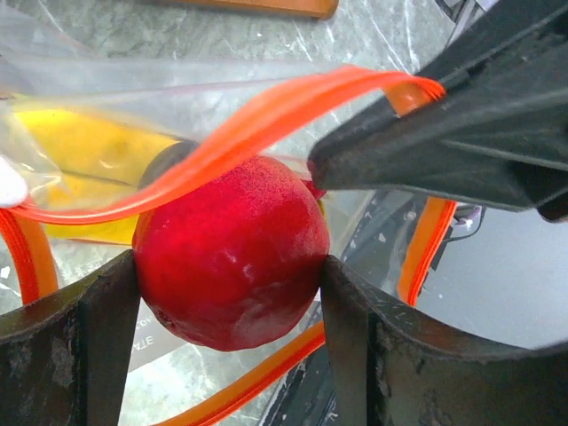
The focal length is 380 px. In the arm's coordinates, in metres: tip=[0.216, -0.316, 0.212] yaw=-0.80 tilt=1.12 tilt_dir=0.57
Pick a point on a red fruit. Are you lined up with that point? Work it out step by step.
Red fruit: at (232, 244)
Spot straight below the gripper: (232, 260)
Offset right in the image ≈ -0.013 m
Offset up in the image ≈ 0.002 m
Image right, in the arm's axes = (cos(yaw), sin(yaw)) = (cos(-0.80), sin(-0.80)) = (0.697, -0.717)
Image up, in the arm's axes = (-sin(yaw), cos(yaw)) = (0.717, 0.697)
Move = offset right × image right + offset up × image up = -0.013 × (0.697, -0.717) + 0.002 × (0.717, 0.697) = (-0.008, 0.011) m
Target = tip + move = (0.216, -0.316) + (-0.008, 0.011) = (0.208, -0.305) m
Length of the move = √((-0.008)² + 0.011²) = 0.014 m
Lined up (within 0.02 m)? 0.014 < 0.02, so yes
